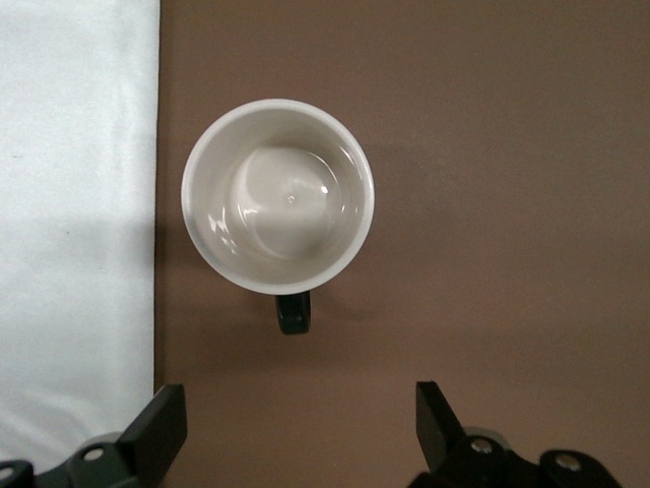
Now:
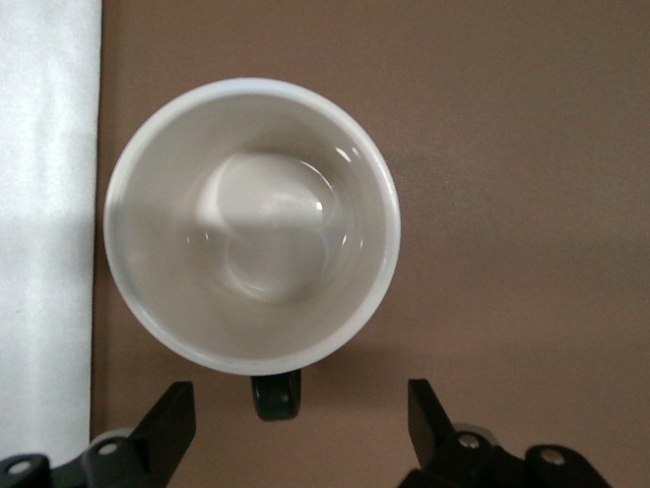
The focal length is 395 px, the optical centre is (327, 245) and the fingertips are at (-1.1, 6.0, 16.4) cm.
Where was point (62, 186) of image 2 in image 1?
[133, 174]
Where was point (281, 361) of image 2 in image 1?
[294, 286]
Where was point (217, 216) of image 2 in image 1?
[246, 194]
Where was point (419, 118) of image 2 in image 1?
[400, 116]
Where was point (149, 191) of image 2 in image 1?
[202, 182]
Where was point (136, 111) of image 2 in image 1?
[185, 111]
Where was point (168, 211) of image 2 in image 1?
[214, 190]
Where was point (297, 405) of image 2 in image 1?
[308, 322]
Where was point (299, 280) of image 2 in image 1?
[308, 241]
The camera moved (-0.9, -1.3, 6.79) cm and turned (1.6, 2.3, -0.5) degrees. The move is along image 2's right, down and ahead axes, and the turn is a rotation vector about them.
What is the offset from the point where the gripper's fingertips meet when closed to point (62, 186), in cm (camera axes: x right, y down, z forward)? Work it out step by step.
Same point in image 1: (133, 174)
Lens distortion: small
Corrected for the turn = (133, 174) rotated by (-1.6, -2.3, 0.5) degrees = (114, 182)
Disparity in x = 114 - 62 = 52 px
Pixels from centre = 114 - 327 = -213 px
Depth = (focal length * move right - pixels from centre * move ahead) / disparity = (395 * (-0.9) - (-213) * 6.79) / 52 = (-355.5 - (-1446.27)) / 52 = 1090.77 / 52 = 21.0 cm
Right of the camera ~ -14.3 cm
Down from the camera ~ -3.2 cm
From the fingertips = (right, down, depth) - fingertips = (-14.3, -3.2, 21.0) - (-1.1, 6.0, 16.4) = (-13.2, -9.2, 4.6) cm
Would the fingertips close on that exact spot? no
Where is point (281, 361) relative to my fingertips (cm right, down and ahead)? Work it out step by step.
Same point in image 1: (294, 286)
Lens distortion: small
Corrected for the turn = (294, 286) rotated by (-1.6, -2.3, 0.5) degrees = (277, 297)
Disparity in y = 297 - 361 = -64 px
Pixels from centre = 297 - 245 = 52 px
Depth = (focal length * move down - pixels from centre * move ahead) / disparity = (395 * (-1.3) - 52 * 6.79) / (-64) = (-513.5 - 353.08) / (-64) = -866.58 / (-64) = 13.5 cm
Right of the camera = (x - centre x) * depth / focal length = (281 - 327) * 13.5 / 395 = -1.6 cm
Down from the camera = (y - centre y) * depth / focal length = (361 - 245) * 13.5 / 395 = 4.0 cm
From the fingertips = (right, down, depth) - fingertips = (-1.6, 4.0, 13.5) - (-1.1, 6.0, 16.4) = (-0.5, -2.0, -2.9) cm
Would the fingertips close on that exact spot? no
